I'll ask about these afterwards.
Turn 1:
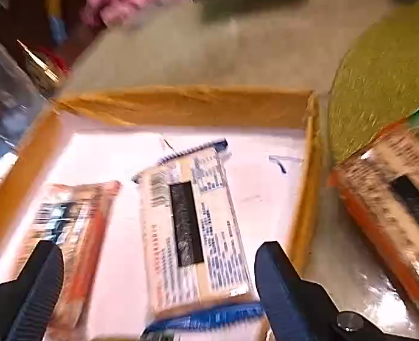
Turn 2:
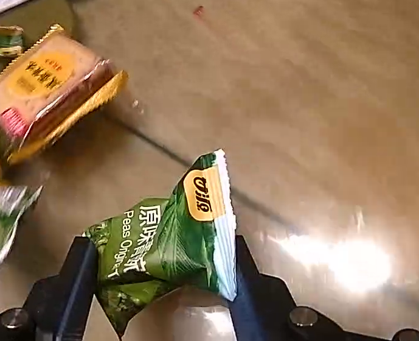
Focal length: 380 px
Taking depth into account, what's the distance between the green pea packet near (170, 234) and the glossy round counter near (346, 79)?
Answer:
approx. 0.129 meters
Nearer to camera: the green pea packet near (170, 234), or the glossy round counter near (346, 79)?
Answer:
the green pea packet
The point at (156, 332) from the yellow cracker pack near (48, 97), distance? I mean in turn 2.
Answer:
approx. 0.129 meters
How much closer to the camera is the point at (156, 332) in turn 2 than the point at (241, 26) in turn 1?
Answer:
0.263 meters
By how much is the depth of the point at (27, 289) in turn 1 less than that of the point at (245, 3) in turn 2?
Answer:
0.159 meters
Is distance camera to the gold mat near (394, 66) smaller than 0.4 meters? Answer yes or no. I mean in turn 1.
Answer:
yes
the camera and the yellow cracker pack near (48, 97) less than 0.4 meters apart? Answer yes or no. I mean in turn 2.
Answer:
yes
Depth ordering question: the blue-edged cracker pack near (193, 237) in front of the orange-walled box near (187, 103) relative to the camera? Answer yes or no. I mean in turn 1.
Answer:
yes
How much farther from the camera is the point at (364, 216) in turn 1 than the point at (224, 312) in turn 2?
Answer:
0.041 meters
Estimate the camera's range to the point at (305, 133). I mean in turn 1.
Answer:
approx. 0.236 meters
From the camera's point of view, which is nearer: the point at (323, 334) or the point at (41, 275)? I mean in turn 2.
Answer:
the point at (323, 334)
